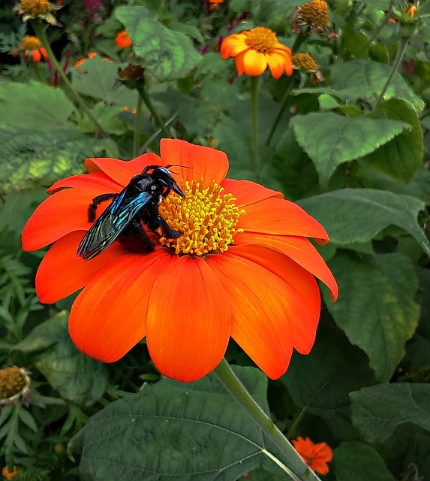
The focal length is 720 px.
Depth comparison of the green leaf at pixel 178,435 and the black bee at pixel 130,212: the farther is the green leaf.
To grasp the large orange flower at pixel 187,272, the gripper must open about eight centimetres.
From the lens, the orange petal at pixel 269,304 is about seventeen centimetres away.
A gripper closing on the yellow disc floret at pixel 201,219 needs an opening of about two centimetres.
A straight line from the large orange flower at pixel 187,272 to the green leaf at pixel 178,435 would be six centimetres long.
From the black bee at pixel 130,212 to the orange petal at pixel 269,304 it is four centimetres.
